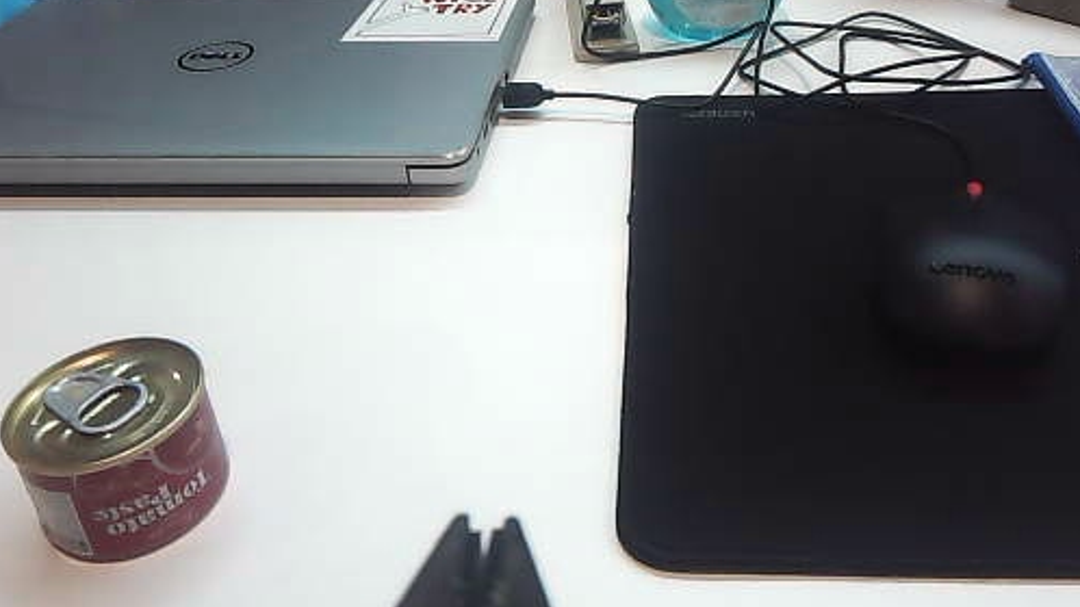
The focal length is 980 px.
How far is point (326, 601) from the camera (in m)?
0.26
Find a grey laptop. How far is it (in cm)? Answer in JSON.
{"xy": [354, 89], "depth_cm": 49.1}
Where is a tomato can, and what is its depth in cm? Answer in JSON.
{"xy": [113, 438], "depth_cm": 26.8}
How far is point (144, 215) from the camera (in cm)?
43.7
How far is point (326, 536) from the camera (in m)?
0.28
